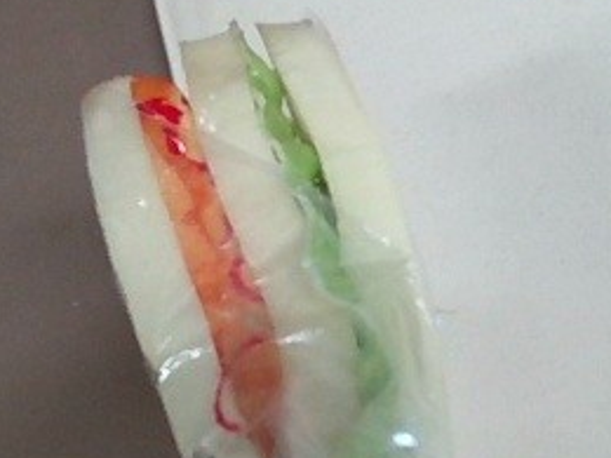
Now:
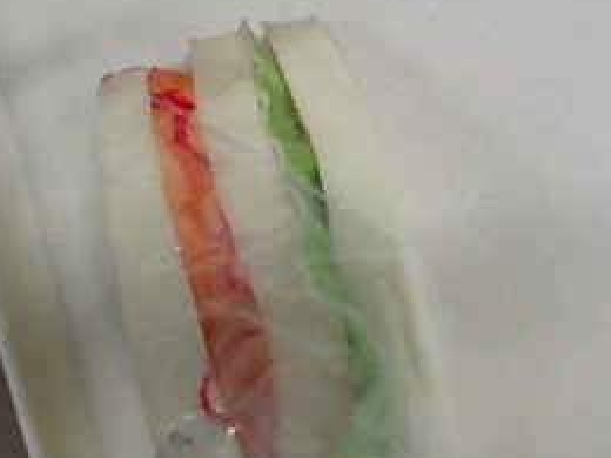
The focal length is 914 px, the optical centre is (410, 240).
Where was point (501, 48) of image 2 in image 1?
[552, 90]
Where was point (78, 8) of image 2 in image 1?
hidden
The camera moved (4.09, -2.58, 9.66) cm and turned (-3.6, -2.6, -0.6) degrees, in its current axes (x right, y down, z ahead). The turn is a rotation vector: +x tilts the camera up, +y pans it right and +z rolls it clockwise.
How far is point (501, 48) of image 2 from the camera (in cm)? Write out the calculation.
Match in image 1: (552, 90)
Lens distortion: small
With the camera's turn undone = (552, 90) rotated by (3.6, 2.6, 0.6) degrees = (599, 31)
Parallax in x = 599 - 501 = 98 px
Pixels from centre = 599 - 410 = 189 px
Depth = (focal length · move right - pixels from centre · move ahead) / parallax = (914 · 4.09 - 189 · 9.66) / 98 = (3738.26 - 1825.74) / 98 = 1912.52 / 98 = 19.5 cm
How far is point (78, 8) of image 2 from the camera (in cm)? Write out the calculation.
Match in image 1: hidden, so can't triangulate
Estimated depth ≈ 19.2 cm
